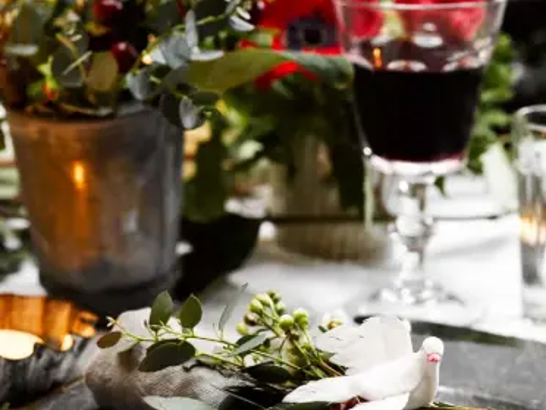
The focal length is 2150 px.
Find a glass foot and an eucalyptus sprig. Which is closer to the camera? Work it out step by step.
Glass foot: at (421, 303), depth ≈ 110.3 cm
Eucalyptus sprig: at (261, 379), depth ≈ 85.9 cm
Depths: 85.9 < 110.3
Closer: eucalyptus sprig
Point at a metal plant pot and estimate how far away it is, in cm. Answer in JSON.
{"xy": [102, 205], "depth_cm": 104.1}
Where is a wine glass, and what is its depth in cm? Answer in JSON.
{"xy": [416, 106], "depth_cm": 106.1}
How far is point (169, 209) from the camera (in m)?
1.069
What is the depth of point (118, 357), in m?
0.899
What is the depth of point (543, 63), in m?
1.331
